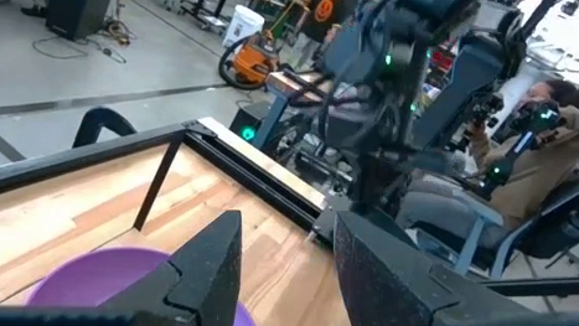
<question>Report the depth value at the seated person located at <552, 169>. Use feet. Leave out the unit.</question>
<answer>5.8</answer>
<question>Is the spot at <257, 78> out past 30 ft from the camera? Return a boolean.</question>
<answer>false</answer>
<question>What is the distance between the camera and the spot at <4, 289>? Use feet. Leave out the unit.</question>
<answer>1.1</answer>
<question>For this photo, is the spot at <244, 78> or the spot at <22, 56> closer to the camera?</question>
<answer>spot at <22, 56></answer>
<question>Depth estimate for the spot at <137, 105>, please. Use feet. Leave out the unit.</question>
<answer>9.1</answer>
